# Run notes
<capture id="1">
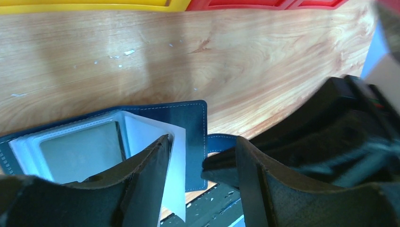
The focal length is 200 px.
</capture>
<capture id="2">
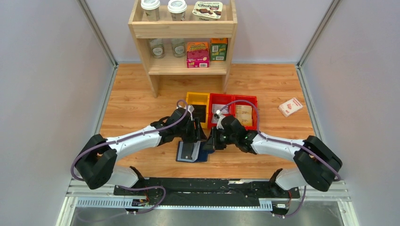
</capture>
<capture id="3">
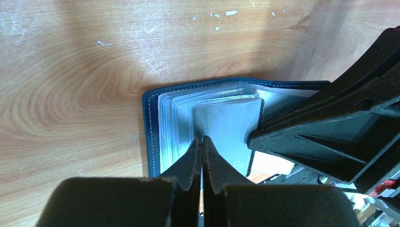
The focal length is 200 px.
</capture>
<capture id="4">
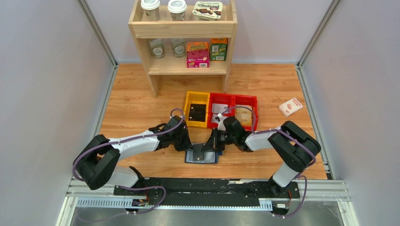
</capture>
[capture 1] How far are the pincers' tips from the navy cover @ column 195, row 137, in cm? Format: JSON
{"value_cm": 4.7}
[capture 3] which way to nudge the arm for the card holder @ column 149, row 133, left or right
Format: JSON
{"value": "left"}
